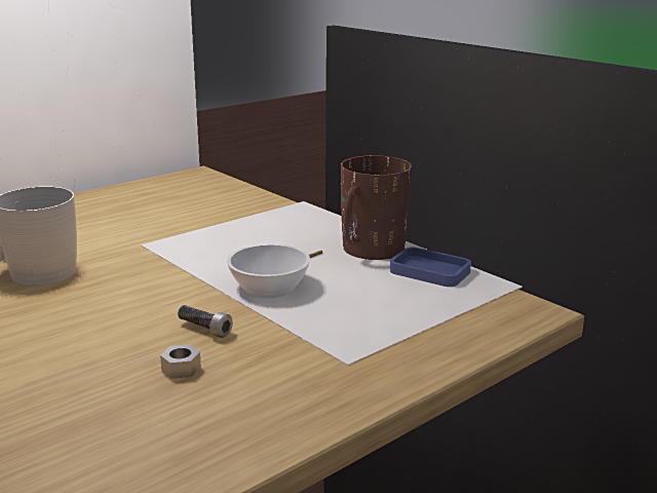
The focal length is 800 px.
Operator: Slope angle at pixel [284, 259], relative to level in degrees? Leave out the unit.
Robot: 63
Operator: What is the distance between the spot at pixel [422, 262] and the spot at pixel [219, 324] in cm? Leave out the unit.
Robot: 30
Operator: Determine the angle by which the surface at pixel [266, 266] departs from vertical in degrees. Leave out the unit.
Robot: 33
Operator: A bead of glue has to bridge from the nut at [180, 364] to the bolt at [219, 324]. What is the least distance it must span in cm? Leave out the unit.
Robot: 4
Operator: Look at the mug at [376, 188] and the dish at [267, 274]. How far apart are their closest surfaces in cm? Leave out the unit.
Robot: 6
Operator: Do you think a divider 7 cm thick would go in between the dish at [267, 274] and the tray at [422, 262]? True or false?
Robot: true
